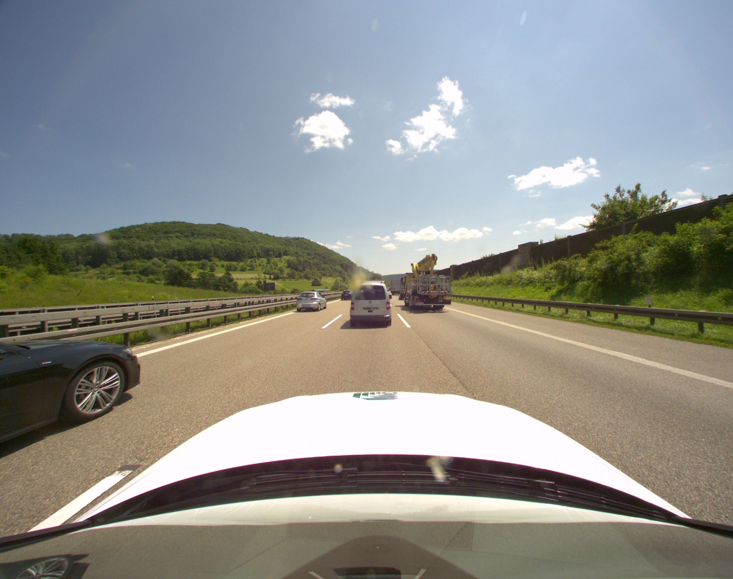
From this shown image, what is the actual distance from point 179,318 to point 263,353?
5398 mm

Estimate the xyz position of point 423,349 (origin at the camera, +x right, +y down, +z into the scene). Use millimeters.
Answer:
(1293, 1500, 6804)

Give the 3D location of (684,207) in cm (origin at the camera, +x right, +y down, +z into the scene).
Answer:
(1681, -427, 1472)

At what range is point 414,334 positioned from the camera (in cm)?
899

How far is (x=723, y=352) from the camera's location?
585cm

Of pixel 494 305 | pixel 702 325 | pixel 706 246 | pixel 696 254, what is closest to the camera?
pixel 702 325

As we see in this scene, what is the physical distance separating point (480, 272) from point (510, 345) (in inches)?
1497

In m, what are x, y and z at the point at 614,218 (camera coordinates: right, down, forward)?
(18.26, -5.17, 20.65)

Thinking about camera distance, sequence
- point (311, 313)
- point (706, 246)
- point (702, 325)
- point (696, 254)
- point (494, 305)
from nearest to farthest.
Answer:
point (702, 325), point (706, 246), point (696, 254), point (311, 313), point (494, 305)

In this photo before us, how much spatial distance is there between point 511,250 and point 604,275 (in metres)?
18.3

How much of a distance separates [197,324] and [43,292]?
27.8 m

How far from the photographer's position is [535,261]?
92.2ft

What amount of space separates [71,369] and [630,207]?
2848cm

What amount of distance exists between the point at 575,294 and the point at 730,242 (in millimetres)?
6825

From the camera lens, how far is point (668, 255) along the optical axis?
12.6 meters

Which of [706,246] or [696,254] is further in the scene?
[696,254]

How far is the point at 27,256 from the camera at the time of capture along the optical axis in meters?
48.6

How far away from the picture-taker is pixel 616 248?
1475cm

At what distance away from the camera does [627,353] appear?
597 cm

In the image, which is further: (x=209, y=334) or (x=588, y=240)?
(x=588, y=240)

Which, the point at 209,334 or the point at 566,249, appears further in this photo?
the point at 566,249

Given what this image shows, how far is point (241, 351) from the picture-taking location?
6.89 metres

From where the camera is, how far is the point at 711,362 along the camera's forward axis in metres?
5.23
